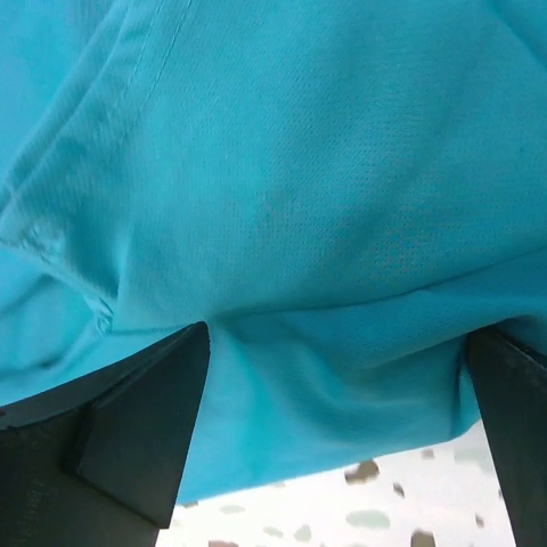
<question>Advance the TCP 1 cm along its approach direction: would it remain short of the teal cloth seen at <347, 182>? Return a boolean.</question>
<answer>True</answer>
